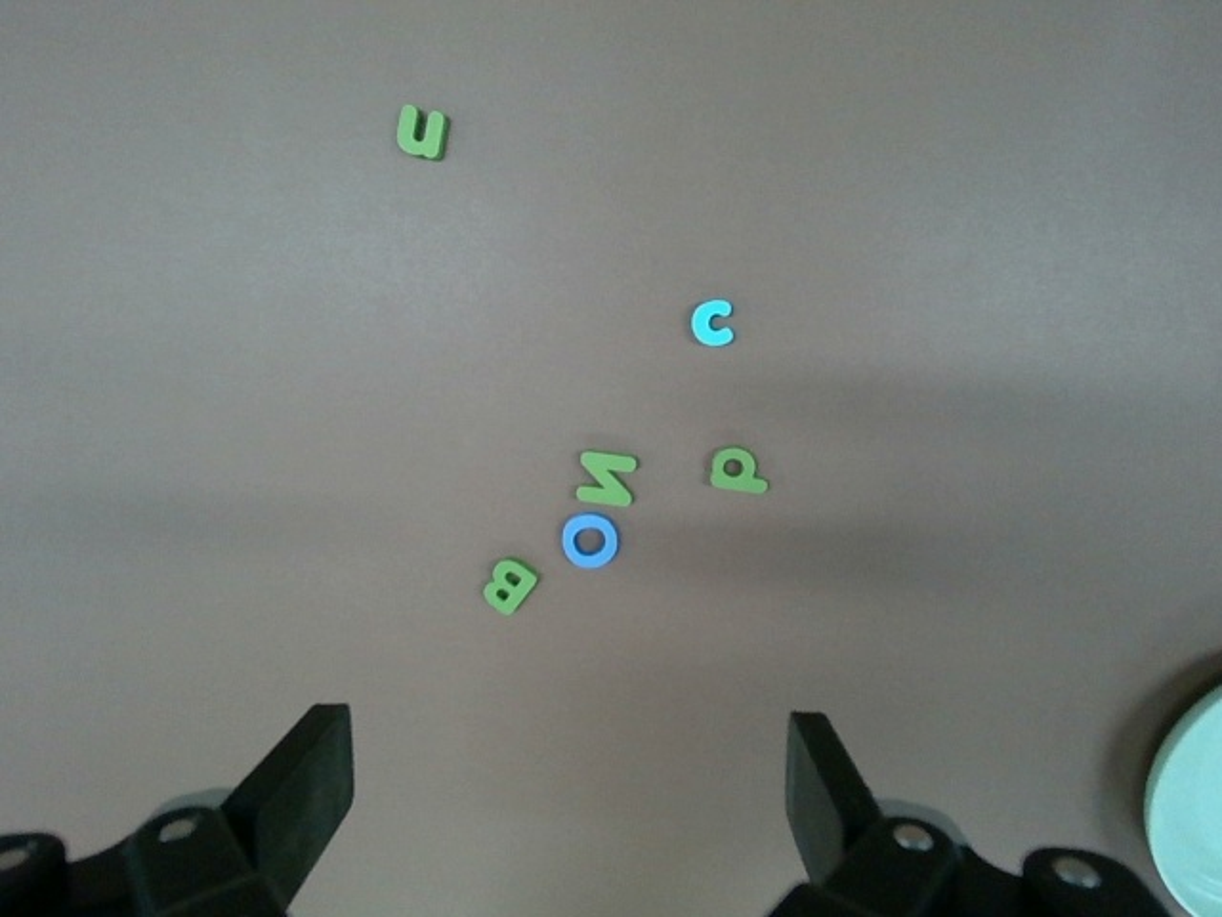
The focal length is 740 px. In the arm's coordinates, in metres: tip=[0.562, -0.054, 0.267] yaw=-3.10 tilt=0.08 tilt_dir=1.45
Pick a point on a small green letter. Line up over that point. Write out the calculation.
Small green letter: at (516, 581)
Going straight down, the gripper lands at: (605, 496)
Offset right in the picture ≈ -0.054 m
Offset up in the picture ≈ -0.053 m
Picture right, in the arm's axes = (cos(yaw), sin(yaw)) = (cos(-3.10), sin(-3.10)) = (-0.999, -0.042)
Picture up, in the arm's axes = (-sin(yaw), cos(yaw)) = (0.042, -0.999)
Move = offset right · picture right + offset up · picture up = -0.054 · (-0.999, -0.042) + (-0.053) · (0.042, -0.999) = (0.052, 0.055) m
Target = tip + move = (0.562, -0.054) + (0.052, 0.055) = (0.614, 0.001) m
Length of the move = √(0.052² + 0.055²) = 0.076 m
Already lined up (within 0.02 m)? 0.076 ≥ 0.02, so no
